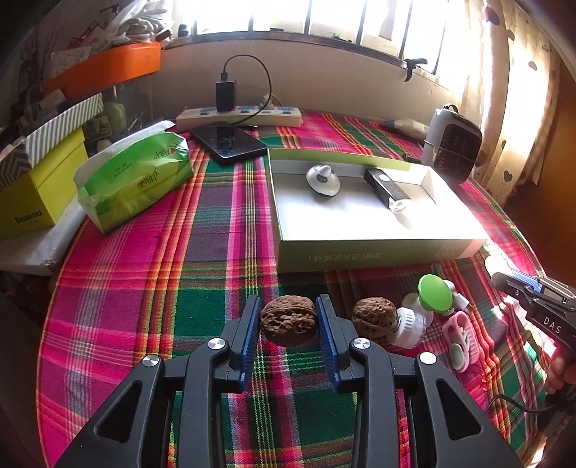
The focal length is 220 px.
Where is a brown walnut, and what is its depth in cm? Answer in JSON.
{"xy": [288, 320], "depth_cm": 10.1}
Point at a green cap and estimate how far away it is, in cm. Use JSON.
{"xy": [436, 293], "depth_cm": 13.2}
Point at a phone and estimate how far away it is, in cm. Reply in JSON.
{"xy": [229, 142], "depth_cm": 29.9}
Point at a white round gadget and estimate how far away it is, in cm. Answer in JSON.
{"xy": [323, 179], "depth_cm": 22.9}
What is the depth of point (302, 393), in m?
0.112
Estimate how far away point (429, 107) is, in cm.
49.7
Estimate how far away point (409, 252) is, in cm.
17.0
